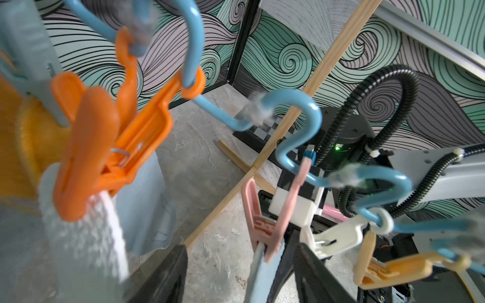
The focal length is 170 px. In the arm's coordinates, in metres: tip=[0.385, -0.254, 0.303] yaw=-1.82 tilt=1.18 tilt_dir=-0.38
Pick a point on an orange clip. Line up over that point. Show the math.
Orange clip: pixel (101, 163)
Where the gripper would land: (191, 288)
Gap right in the picture ≈ -0.063 m
Gap up in the picture ≈ 0.014 m
Picture right, in the arm's axes = (cos(yaw), sin(yaw)) = (cos(-1.82), sin(-1.82)) = (-0.247, -0.969)
Picture up, in the arm's axes = (-sin(yaw), cos(yaw)) = (0.969, -0.247)
Move = gap right × picture right + gap up × picture up = -0.063 × (-0.247, -0.969) + 0.014 × (0.969, -0.247) = (0.029, 0.058) m
New position = tip + move = (0.385, -0.254) + (0.029, 0.058) = (0.414, -0.196) m
Distance to move = √(0.029² + 0.058²) = 0.065 m
Lined up to begin with (within 0.02 m)? 0.065 ≥ 0.02, so no
